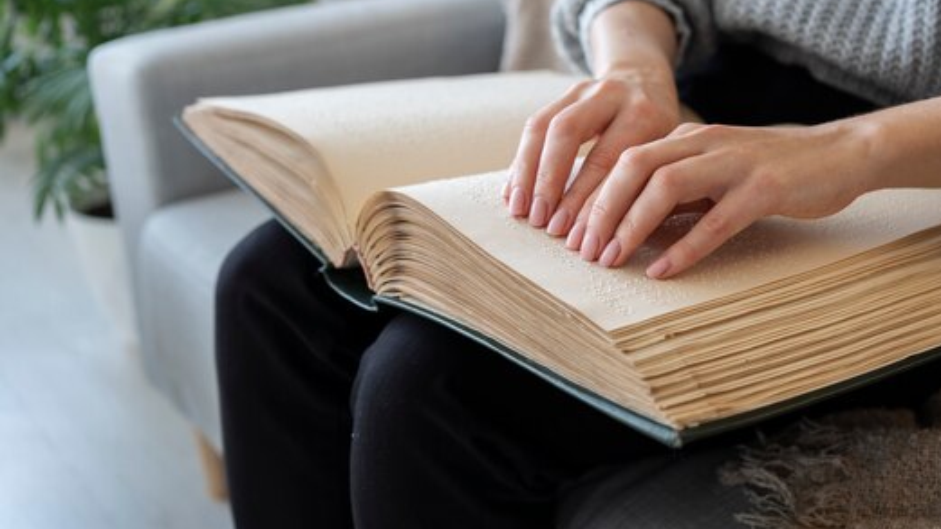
**how far away is the sofa armrest at [270, 67] from the camera in this shot**
5.3 ft

**Given the open book at [624, 318] and the plant pot at [105, 269], return the one farther from the camera.**
The plant pot

**Is it point [857, 24] or point [378, 387] that's farther from the camera?**
Point [857, 24]

**depth from camera for point [746, 390]**
3.2 ft

**How far from the plant pot at [105, 269] is point [857, 24]?**
3.2 ft

**I'm wondering how far the sofa armrest at [270, 67] is from the open book at [624, 318].**
2.4 ft

